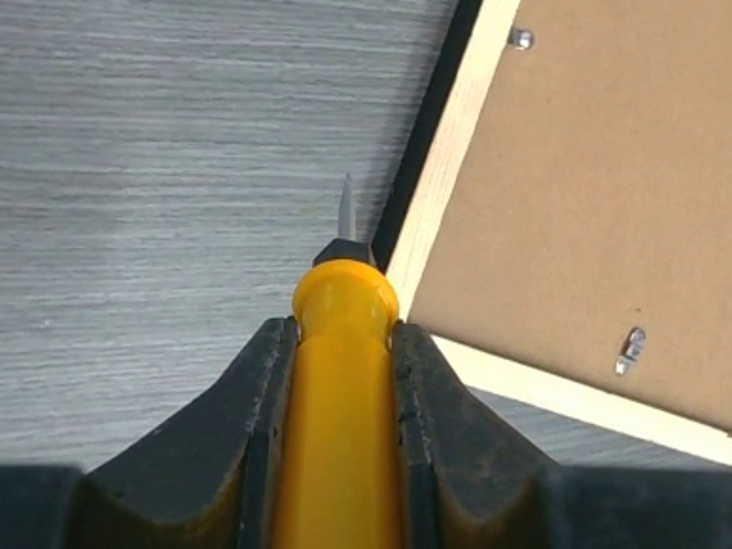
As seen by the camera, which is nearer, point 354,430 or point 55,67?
point 354,430

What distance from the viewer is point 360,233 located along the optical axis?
12.51 inches

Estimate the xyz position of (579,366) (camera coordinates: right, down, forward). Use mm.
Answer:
(93, 40, 361)

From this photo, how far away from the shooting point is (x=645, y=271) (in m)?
0.367

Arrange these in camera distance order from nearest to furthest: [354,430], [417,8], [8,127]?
[354,430] < [8,127] < [417,8]

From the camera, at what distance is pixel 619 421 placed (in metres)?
0.372

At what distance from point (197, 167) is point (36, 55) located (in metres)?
0.064

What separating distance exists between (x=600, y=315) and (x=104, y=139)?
220 millimetres

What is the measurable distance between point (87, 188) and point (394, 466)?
200mm

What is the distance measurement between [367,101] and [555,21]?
0.283ft

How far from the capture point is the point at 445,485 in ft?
0.248

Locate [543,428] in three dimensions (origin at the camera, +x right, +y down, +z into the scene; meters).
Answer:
(0.078, 0.067, 0.363)

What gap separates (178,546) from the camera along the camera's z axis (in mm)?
55

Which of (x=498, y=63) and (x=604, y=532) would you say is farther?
(x=498, y=63)

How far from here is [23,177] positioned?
0.871 feet

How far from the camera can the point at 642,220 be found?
0.361 metres

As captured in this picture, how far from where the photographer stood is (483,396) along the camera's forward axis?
348 millimetres

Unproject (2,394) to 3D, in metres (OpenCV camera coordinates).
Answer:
(-0.123, 0.040, 0.275)

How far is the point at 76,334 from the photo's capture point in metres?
0.281

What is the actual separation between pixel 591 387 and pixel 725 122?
136 mm

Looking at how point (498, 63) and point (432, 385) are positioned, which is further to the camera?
point (498, 63)

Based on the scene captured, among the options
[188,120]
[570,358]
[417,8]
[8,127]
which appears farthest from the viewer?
[570,358]

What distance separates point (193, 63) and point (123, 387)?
0.383 ft
